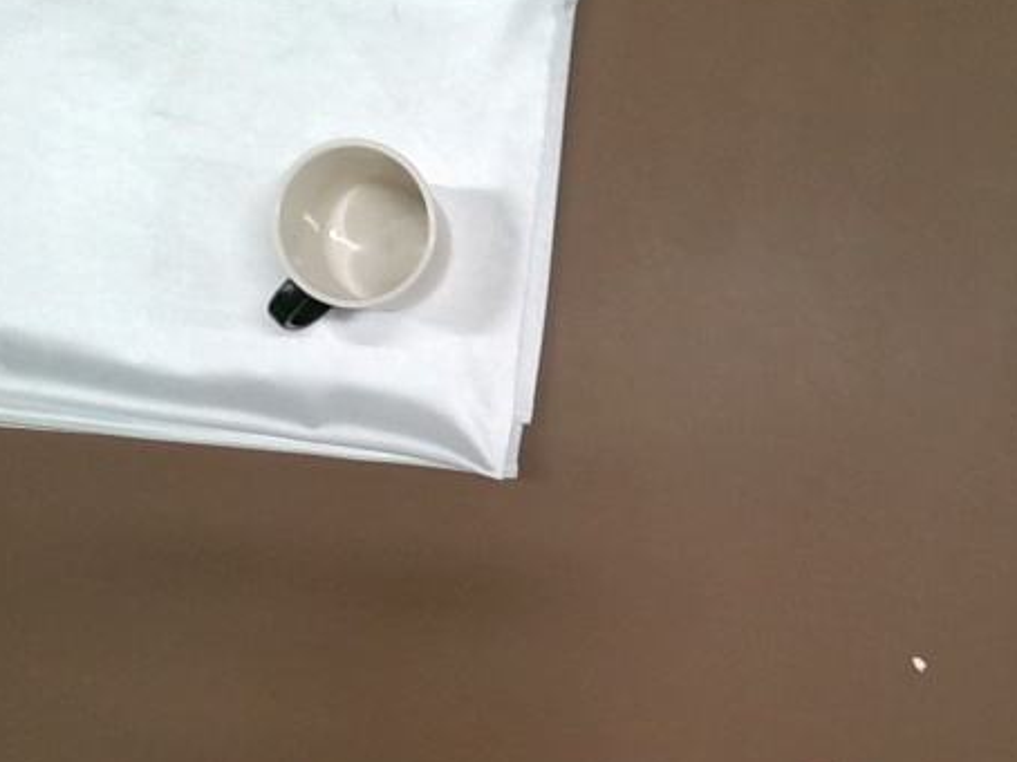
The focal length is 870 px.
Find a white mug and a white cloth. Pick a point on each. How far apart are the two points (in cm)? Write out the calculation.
White mug: pixel (357, 214), depth ≈ 57.4 cm
White cloth: pixel (101, 101), depth ≈ 56.4 cm
Offset in the image plane ≈ 18.1 cm
Depth offset = 57.4 − 56.4 = 1.0 cm
Distance = √(offset in the image plane² + depth offset²) = √(18.1² + 1.0²) = 18.1 cm
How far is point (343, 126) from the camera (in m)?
0.567
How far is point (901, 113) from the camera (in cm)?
56.9
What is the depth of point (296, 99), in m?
0.565
